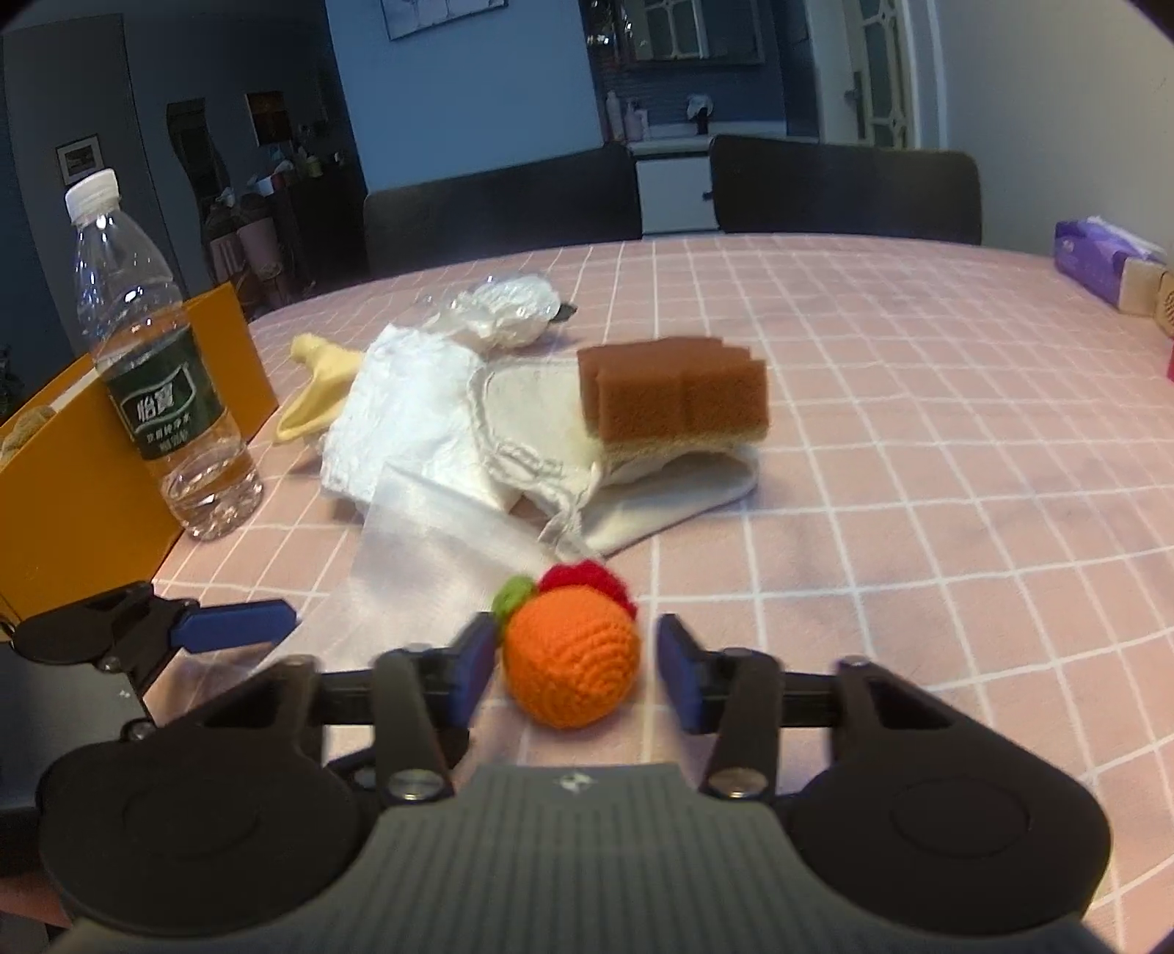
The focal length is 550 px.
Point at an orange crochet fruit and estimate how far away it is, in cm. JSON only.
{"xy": [573, 660], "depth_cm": 12.8}
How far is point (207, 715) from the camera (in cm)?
6.0
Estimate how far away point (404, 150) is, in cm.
168.4
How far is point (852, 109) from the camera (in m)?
1.376
